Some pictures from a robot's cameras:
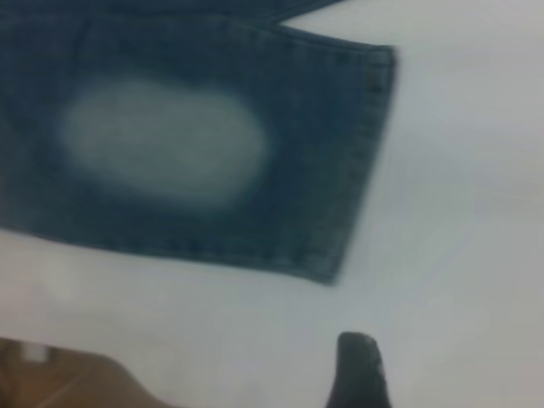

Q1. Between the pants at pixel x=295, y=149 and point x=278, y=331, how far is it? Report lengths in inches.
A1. 5.5 inches.

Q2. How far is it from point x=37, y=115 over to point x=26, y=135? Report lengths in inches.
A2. 0.8 inches.

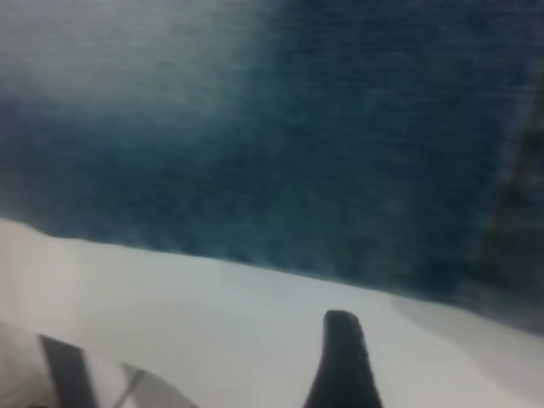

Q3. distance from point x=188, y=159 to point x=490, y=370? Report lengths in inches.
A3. 4.9 inches.

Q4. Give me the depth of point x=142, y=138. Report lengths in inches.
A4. 8.0 inches.

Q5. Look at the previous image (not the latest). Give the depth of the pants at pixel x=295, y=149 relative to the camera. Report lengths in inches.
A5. 18.4 inches.

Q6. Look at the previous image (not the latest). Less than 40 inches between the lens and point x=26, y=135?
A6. Yes.

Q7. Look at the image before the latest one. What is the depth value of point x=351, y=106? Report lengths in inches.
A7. 18.3 inches.

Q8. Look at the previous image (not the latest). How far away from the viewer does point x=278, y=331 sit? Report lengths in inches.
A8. 16.7 inches.

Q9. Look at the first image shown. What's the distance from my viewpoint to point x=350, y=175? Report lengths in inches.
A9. 17.5 inches.

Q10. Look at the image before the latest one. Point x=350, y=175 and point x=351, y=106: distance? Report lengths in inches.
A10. 2.3 inches.

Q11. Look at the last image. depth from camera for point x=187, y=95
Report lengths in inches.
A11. 7.2 inches.

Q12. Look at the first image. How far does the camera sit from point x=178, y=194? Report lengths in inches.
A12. 18.8 inches.

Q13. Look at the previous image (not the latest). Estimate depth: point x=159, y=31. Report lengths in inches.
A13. 21.0 inches.

